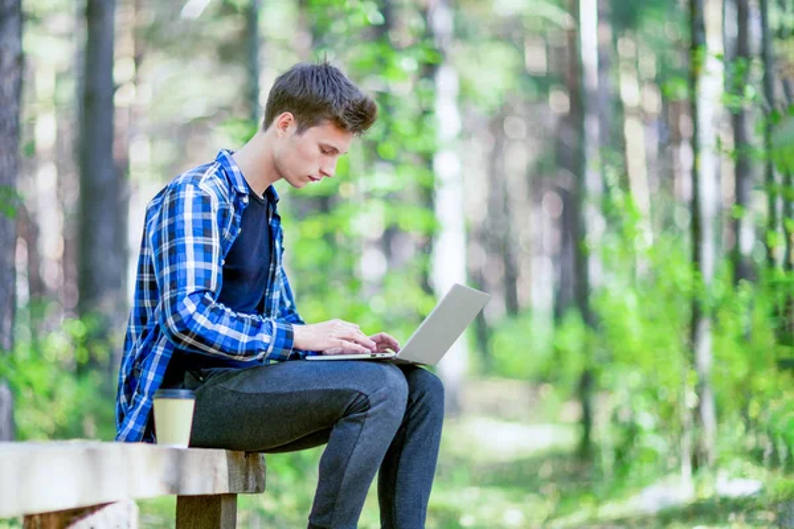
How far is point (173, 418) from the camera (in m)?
3.19
